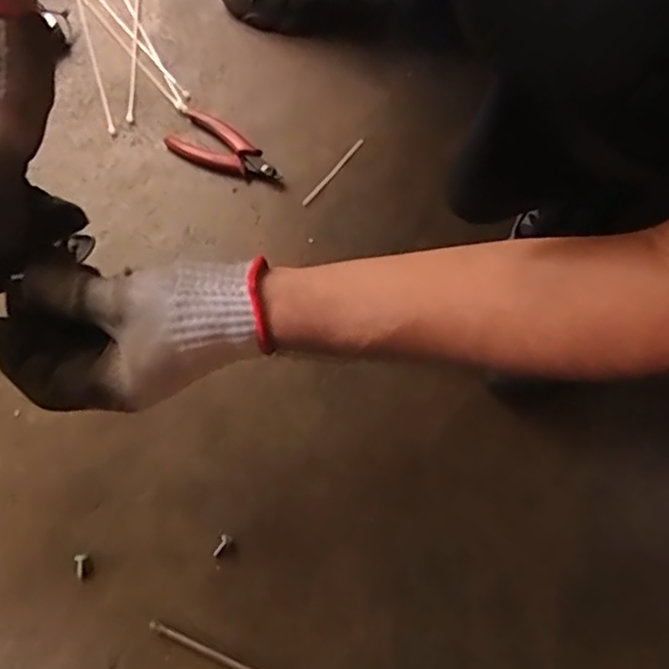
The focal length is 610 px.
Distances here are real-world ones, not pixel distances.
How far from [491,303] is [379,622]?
0.258 meters

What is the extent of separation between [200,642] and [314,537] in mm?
105

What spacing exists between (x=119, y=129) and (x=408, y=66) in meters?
0.306

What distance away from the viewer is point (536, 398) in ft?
1.556

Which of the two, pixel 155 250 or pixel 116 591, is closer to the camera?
pixel 116 591

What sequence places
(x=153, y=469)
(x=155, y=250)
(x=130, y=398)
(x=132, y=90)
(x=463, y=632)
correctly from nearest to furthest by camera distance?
(x=130, y=398), (x=463, y=632), (x=153, y=469), (x=155, y=250), (x=132, y=90)

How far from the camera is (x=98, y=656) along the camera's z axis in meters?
0.424

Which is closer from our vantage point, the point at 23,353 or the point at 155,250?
the point at 23,353

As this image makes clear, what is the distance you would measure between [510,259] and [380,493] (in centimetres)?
22.5

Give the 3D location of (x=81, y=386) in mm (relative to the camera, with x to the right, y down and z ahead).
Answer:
(-133, 27, 319)

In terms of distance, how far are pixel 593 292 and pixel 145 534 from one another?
0.356 meters

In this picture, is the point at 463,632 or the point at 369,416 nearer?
the point at 463,632

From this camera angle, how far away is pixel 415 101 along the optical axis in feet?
2.050

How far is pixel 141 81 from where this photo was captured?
64.3 centimetres

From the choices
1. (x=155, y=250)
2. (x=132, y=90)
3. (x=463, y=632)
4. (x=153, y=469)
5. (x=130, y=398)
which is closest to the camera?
(x=130, y=398)

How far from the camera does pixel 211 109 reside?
618 millimetres

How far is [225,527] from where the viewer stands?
45.2cm

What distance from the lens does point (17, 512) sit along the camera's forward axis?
464 mm

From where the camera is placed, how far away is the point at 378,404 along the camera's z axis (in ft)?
1.578

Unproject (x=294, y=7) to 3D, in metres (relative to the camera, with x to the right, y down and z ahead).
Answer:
(-0.043, -0.348, 0.643)

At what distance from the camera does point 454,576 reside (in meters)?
0.436

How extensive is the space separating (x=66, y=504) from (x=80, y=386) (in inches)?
7.52

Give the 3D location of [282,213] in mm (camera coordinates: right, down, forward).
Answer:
(-49, -114, 569)
